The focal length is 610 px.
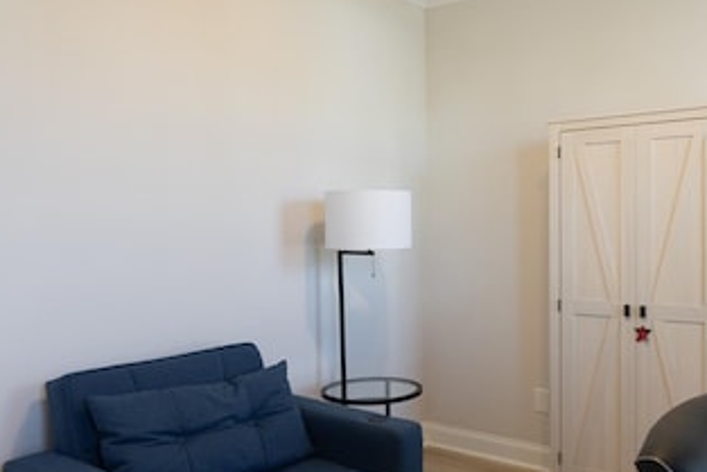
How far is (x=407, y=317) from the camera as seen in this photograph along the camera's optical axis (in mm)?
3709

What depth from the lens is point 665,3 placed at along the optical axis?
288cm

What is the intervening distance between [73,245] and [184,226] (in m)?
0.44

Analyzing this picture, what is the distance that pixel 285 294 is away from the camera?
300 cm

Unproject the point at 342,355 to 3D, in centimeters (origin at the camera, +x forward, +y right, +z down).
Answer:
(296, -3, 58)

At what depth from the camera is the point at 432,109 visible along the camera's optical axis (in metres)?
3.83

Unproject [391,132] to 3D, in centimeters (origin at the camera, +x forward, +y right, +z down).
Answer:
(362, 25, -60)

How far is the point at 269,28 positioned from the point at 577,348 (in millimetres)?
2087

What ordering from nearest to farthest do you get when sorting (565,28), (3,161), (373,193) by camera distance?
(3,161)
(373,193)
(565,28)

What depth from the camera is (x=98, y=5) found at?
240 centimetres

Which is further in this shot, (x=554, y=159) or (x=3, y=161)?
(x=554, y=159)

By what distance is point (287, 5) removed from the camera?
3053mm

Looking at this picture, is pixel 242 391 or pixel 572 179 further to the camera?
pixel 572 179

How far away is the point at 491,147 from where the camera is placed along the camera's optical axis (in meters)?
3.53

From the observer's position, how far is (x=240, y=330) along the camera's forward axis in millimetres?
2817

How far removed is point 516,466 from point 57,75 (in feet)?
9.47

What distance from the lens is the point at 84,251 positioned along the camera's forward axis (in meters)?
2.34

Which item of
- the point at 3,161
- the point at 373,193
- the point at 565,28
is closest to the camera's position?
the point at 3,161

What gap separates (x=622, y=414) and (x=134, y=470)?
6.60 feet

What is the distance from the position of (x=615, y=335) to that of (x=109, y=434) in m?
2.07

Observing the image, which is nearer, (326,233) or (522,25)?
(326,233)

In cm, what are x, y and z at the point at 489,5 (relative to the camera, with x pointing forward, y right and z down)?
(354, 81, -133)

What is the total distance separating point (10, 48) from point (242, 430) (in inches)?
58.5
